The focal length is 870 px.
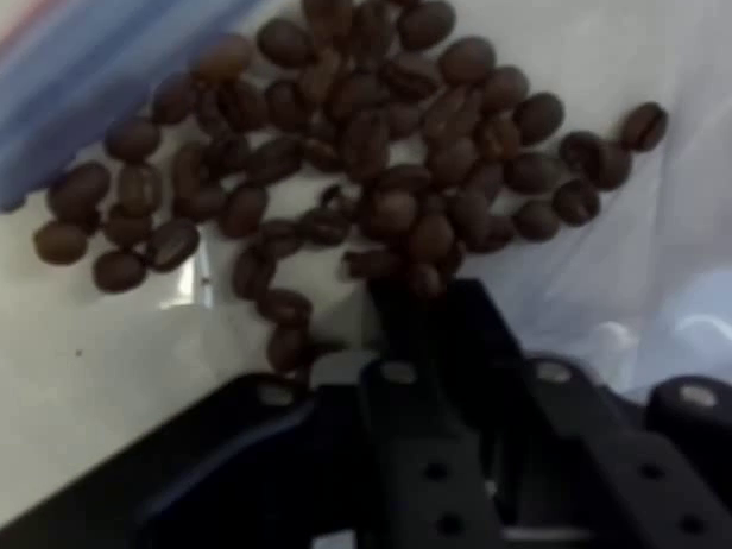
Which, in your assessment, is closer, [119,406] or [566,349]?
[119,406]

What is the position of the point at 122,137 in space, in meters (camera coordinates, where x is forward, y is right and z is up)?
(0.142, -0.041, 0.023)

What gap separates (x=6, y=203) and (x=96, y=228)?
0.016 m

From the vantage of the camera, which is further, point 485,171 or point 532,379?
point 485,171

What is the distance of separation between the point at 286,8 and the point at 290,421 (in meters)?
0.069

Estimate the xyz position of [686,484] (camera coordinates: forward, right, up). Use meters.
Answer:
(0.100, 0.034, -0.023)

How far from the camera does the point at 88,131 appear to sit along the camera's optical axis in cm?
14.1

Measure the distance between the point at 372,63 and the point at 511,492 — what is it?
0.241 feet

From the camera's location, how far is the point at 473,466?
10.1cm

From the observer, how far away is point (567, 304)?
0.188 m

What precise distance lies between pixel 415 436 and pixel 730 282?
116 millimetres

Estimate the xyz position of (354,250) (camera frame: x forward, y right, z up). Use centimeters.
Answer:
(16.8, -0.2, 0.5)

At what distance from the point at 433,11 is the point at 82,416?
3.97 inches

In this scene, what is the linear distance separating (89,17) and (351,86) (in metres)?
0.045

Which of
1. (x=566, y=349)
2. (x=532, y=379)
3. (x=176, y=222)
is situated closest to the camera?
(x=532, y=379)

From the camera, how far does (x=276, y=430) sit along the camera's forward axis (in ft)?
0.367

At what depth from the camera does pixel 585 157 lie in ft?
0.557

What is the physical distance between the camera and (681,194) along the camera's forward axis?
182 millimetres

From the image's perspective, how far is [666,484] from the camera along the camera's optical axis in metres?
0.100

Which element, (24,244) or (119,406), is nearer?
(24,244)

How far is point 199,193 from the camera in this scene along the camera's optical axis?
0.151 m

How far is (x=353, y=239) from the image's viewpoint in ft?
0.548

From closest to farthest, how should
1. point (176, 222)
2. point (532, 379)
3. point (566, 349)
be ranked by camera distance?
1. point (532, 379)
2. point (176, 222)
3. point (566, 349)
